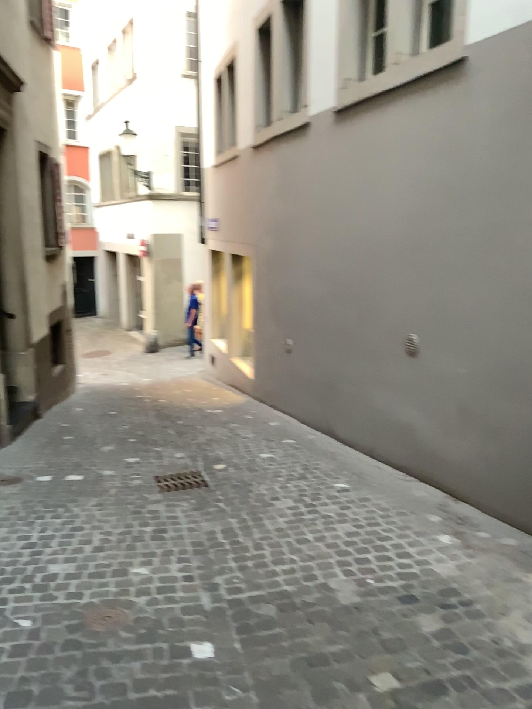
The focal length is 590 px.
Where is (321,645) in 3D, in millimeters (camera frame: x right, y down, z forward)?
(221, 1169, 2322)

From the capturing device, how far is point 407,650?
2.26m

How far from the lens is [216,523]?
3586 mm

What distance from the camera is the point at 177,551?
10.5 feet

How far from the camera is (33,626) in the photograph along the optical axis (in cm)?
245

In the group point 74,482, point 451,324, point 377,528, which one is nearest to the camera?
point 377,528

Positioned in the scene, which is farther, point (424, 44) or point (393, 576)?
point (424, 44)

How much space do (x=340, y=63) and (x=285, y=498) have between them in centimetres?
357

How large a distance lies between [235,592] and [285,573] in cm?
30

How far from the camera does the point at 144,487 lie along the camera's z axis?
4289mm

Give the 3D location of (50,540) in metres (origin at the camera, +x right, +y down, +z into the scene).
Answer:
(-1.21, 1.09, 3.34)

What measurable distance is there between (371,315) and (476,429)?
57.2 inches

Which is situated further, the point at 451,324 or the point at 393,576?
the point at 451,324

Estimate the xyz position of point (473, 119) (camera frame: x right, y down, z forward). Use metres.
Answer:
(1.23, -1.34, 3.49)

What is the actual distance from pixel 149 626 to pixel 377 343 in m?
2.92

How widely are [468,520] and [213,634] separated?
69.9 inches

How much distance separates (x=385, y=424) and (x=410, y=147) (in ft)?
6.83

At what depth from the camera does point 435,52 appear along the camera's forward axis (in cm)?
378

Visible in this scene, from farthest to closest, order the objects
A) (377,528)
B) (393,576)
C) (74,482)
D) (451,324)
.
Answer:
(74,482) → (451,324) → (377,528) → (393,576)

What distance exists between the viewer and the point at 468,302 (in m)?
3.64

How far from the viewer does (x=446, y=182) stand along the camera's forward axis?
377cm

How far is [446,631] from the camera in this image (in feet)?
7.77
